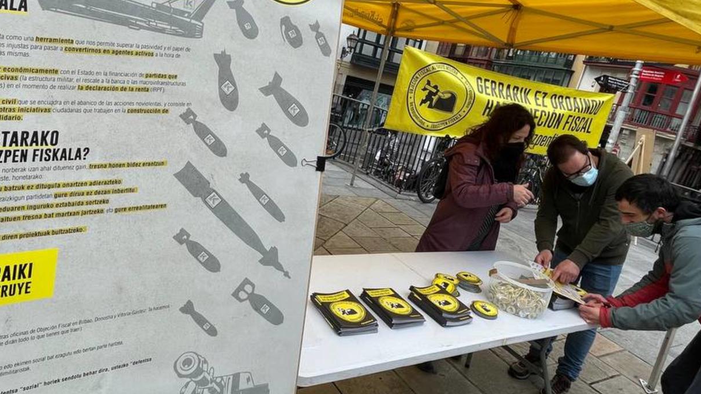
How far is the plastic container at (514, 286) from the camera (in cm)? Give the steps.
Edge pixels: (487, 280), (550, 299)
Real size ≈ 34.2 cm
Size in the image = sqrt((550 - 487)^2 + (299 - 280)^2) = 66 px
Focal length ≈ 450 px
Depth = focal length * real size / size in the image = 450 * 34.2 / 66 = 233.2 cm
